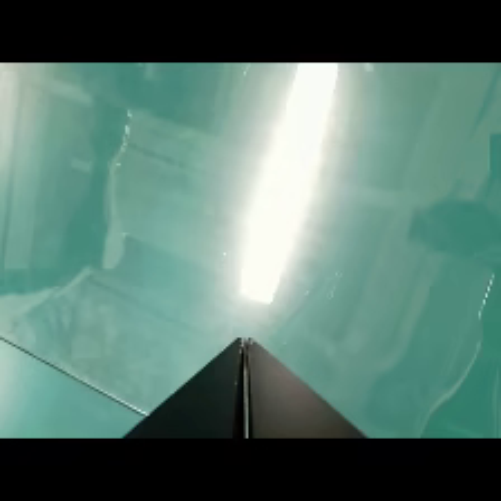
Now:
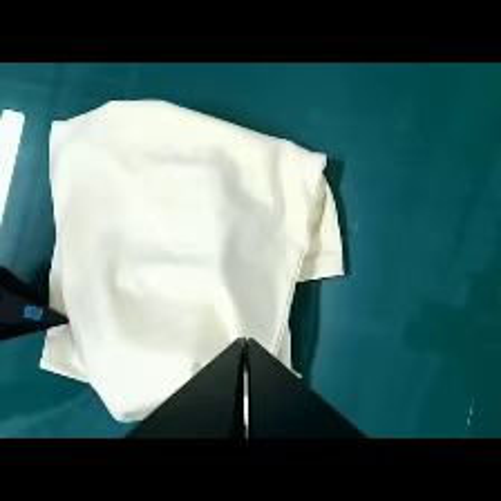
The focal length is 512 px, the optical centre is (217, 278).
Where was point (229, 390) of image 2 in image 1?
on the gripper
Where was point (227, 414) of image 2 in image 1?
on the gripper
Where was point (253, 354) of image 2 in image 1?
on the gripper
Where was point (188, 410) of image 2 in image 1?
on the gripper
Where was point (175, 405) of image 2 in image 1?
on the gripper
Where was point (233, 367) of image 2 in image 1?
on the gripper
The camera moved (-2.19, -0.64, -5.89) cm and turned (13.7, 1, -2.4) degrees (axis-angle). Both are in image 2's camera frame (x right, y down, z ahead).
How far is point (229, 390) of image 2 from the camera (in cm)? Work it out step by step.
Same point in image 1: it moves with the camera, so can't triangulate
Estimated depth ≈ 12.7 cm
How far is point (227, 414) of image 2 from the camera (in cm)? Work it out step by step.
Same point in image 1: it moves with the camera, so can't triangulate
Estimated depth ≈ 11.4 cm
